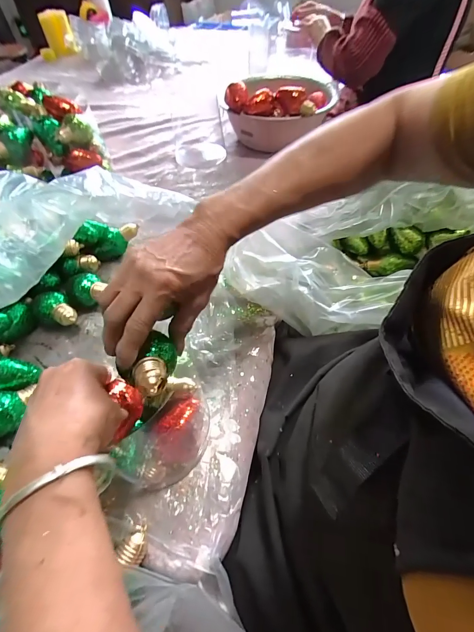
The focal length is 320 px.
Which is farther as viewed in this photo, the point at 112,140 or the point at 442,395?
the point at 112,140

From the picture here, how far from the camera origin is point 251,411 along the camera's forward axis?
399mm

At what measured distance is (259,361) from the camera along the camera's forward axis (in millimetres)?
442

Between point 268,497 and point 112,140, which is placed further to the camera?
point 112,140

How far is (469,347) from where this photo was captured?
0.156 m

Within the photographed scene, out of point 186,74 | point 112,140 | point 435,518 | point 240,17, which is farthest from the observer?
point 240,17

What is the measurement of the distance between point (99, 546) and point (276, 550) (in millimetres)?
179

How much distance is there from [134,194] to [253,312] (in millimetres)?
239

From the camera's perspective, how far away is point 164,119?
91.6 centimetres

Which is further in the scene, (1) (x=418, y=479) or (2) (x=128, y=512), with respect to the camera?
(2) (x=128, y=512)

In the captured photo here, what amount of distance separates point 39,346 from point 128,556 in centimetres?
31.8

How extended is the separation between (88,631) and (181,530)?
207 mm

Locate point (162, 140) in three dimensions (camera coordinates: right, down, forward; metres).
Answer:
(-0.196, -0.466, 0.840)

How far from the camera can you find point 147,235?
0.626 m

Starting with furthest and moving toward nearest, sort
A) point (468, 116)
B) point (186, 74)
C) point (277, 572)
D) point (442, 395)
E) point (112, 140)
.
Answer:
point (186, 74)
point (112, 140)
point (277, 572)
point (468, 116)
point (442, 395)

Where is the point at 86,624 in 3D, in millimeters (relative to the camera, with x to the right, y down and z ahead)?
(-65, 134, 137)

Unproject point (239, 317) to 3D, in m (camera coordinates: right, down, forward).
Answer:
(0.004, 0.002, 0.485)

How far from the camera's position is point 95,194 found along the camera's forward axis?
1.282 feet

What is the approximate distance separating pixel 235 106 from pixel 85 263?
0.479m

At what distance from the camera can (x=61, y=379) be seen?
230mm

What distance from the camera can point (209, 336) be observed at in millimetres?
465

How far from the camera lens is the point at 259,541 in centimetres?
30.8

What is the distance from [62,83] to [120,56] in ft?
0.785
